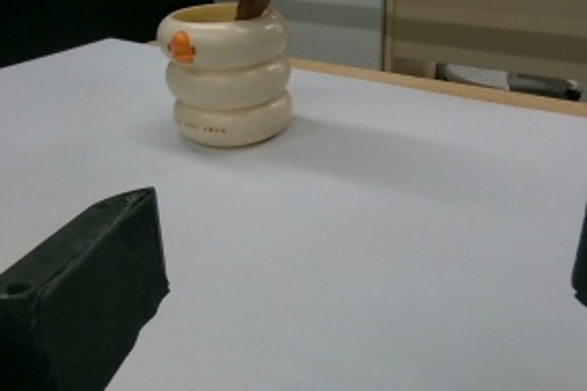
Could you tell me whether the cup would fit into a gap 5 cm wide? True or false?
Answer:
False
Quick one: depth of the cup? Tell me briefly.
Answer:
The cup is at a depth of 33.1 cm.
